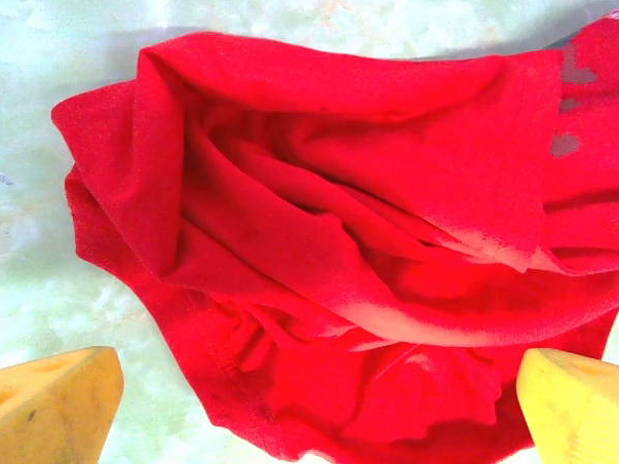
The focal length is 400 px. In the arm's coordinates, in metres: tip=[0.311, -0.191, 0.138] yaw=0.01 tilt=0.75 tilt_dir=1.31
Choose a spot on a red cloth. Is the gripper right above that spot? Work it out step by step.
Red cloth: pixel (349, 237)
Going straight down, the gripper lands at: (265, 321)
Offset right in the picture: about 0.032 m
Offset up in the picture: about 0.038 m
Picture right, in the arm's axes = (cos(yaw), sin(yaw)) = (cos(0.01), sin(0.01)) = (1.000, 0.010)
Picture up, in the arm's axes = (-sin(yaw), cos(yaw)) = (-0.010, 1.000)
Move = offset right * picture right + offset up * picture up = 0.032 * (1.000, 0.010) + 0.038 * (-0.010, 1.000) = (0.032, 0.038) m
New position = tip + move = (0.311, -0.191) + (0.032, 0.038) = (0.343, -0.153) m
Length of the move = sqrt(0.032^2 + 0.038^2) = 0.050 m
Lined up (within 0.02 m)? 0.050 >= 0.02, so no
